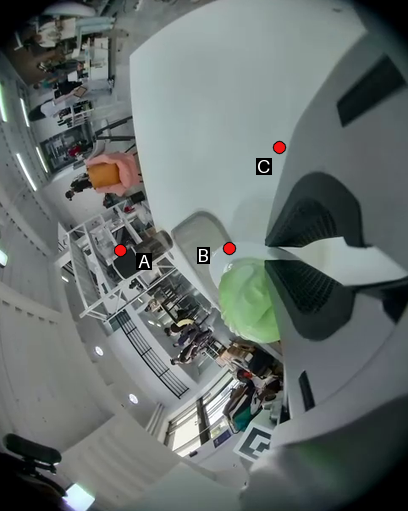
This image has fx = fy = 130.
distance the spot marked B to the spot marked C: 12.6 cm
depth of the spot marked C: 9.9 cm
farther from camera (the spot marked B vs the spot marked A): the spot marked A
